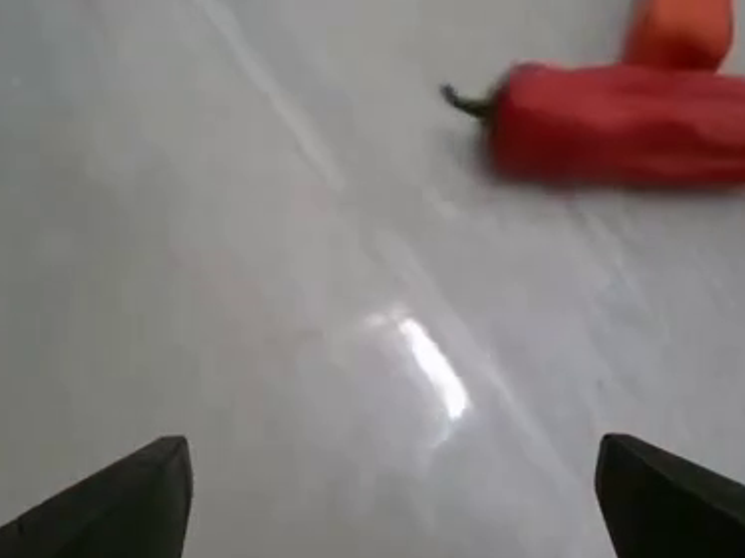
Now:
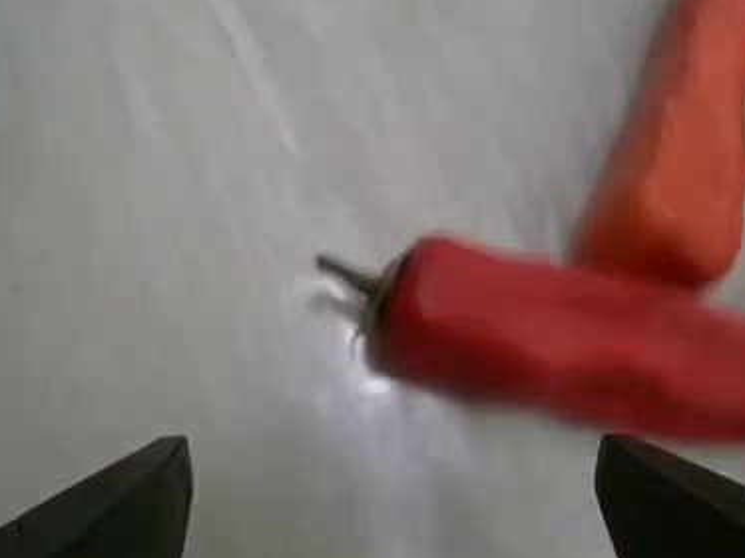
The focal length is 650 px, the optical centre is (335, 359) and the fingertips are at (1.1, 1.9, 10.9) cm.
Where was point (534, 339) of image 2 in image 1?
[602, 117]
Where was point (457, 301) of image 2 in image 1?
[544, 101]
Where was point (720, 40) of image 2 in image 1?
out of view
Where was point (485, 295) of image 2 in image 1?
[562, 97]
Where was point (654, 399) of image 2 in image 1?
[694, 143]
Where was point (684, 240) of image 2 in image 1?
[693, 33]
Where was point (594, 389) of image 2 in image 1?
[650, 146]
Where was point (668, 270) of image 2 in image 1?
[685, 59]
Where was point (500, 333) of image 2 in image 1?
[578, 119]
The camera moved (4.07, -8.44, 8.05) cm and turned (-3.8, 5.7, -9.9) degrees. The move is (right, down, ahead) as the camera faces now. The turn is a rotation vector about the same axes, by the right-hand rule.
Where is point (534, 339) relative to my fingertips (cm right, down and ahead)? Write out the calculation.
Same point in image 1: (602, 117)
Lens distortion: small
Without the rotation = (602, 117) rotated by (3.8, -5.7, 9.9) degrees = (575, 121)
Shift in y = 121 − 339 = -218 px
Pixels from centre = 121 − 359 = -238 px
Depth = (focal length × move down − pixels from centre × move ahead) ÷ shift = (650 × (-8.44) − (-238) × 8.05) ÷ (-218) = (-5486 − (-1915.9)) ÷ (-218) = -3570.1 ÷ (-218) = 16.4 cm
Right of the camera = (x − centre x) × depth ÷ focal length = (534 − 335) × 16.4 ÷ 650 = 5.0 cm
Down from the camera = (y − centre y) × depth ÷ focal length = (339 − 359) × 16.4 ÷ 650 = -0.5 cm
From the fingertips = (right, down, depth) − fingertips = (5.0, -0.5, 16.4) − (1.1, 1.9, 10.9) = (3.9, -2.4, 5.5) cm
Between the fingers? no
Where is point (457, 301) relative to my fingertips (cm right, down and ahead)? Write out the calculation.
Same point in image 1: (544, 101)
Lens distortion: small
Without the rotation = (544, 101) rotated by (3.8, -5.7, 9.9) degrees = (524, 93)
Shift in y = 93 − 301 = -208 px
Pixels from centre = 93 − 359 = -266 px
Depth = (focal length × move down − pixels from centre × move ahead) ÷ shift = (650 × (-8.44) − (-266) × 8.05) ÷ (-208) = (-5486 − (-2141.3)) ÷ (-208) = -3344.7 ÷ (-208) = 16.1 cm
Right of the camera = (x − centre x) × depth ÷ focal length = (457 − 335) × 16.1 ÷ 650 = 3.0 cm
Down from the camera = (y − centre y) × depth ÷ focal length = (301 − 359) × 16.1 ÷ 650 = -1.4 cm
From the fingertips = (right, down, depth) − fingertips = (3.0, -1.4, 16.1) − (1.1, 1.9, 10.9) = (1.9, -3.3, 5.2) cm
Between the fingers? no
